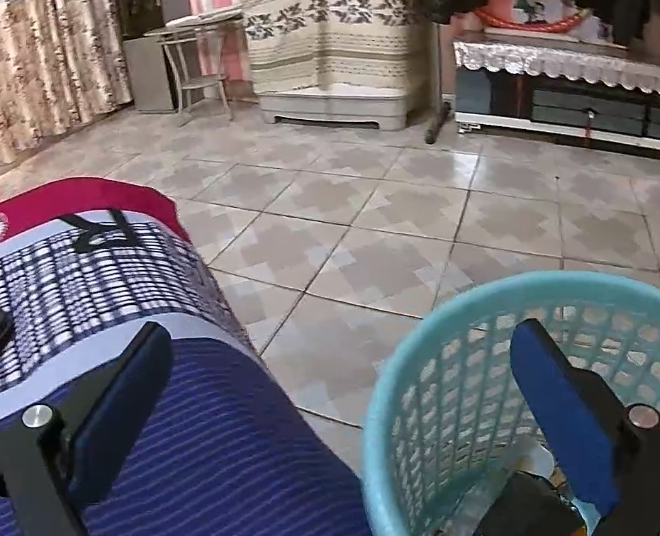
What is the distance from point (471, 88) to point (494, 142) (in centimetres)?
25.1

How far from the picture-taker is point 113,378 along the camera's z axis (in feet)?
0.295

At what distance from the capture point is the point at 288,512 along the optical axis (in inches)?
6.70

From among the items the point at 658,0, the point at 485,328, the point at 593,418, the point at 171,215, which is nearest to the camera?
the point at 593,418

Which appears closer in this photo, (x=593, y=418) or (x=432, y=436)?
(x=593, y=418)

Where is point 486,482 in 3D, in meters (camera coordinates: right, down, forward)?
(0.146, 0.210, 0.365)

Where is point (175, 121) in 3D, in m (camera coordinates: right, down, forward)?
(-0.883, -0.806, 2.272)

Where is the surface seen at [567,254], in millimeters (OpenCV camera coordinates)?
(636, -18, 1056)

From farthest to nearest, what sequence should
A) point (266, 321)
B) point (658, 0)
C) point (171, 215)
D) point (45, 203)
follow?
point (658, 0) > point (266, 321) > point (171, 215) > point (45, 203)

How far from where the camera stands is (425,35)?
1706mm

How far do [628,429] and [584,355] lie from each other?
265 mm

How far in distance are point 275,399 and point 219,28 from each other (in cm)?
237.0

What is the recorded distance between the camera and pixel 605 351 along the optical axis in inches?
11.03

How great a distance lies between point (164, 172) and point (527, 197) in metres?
1.411

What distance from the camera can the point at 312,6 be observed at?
157.9cm

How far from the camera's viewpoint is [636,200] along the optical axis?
48.00 inches

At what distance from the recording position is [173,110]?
2.429m

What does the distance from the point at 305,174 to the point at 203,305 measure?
4.267 ft

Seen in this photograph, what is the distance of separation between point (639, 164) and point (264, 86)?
1.721 meters

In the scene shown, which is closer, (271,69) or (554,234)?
(554,234)

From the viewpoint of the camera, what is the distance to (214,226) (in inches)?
52.55

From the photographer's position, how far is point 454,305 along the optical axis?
0.260 m

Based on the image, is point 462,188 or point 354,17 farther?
point 354,17
